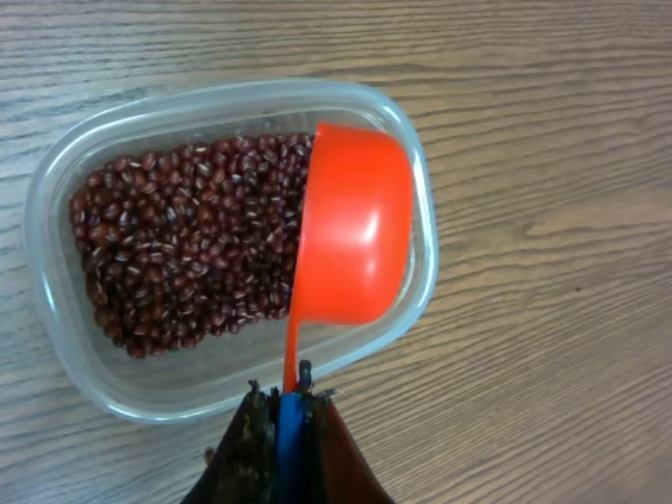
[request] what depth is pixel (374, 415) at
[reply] 29.3 cm
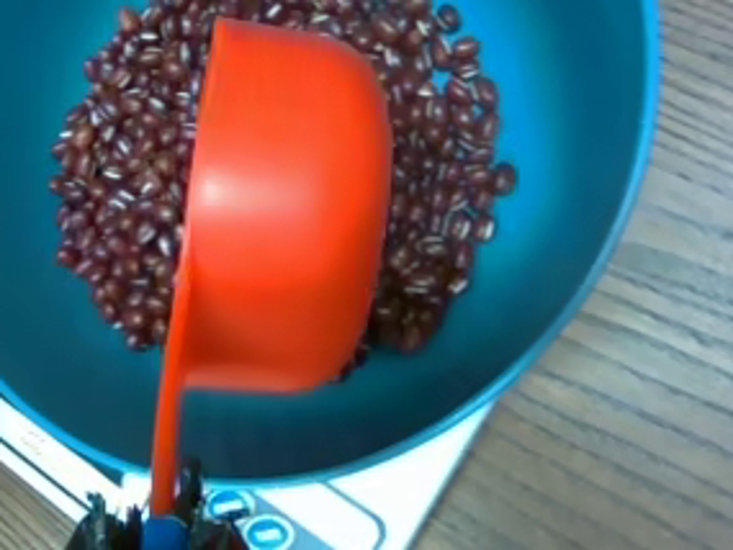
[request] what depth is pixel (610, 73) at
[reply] 17.6 cm
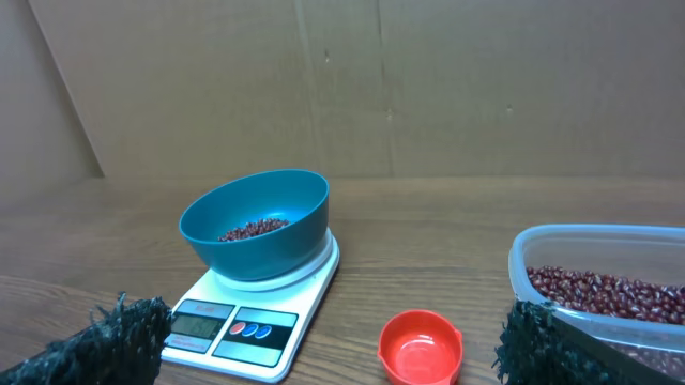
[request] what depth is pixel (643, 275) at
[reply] 29.2 cm
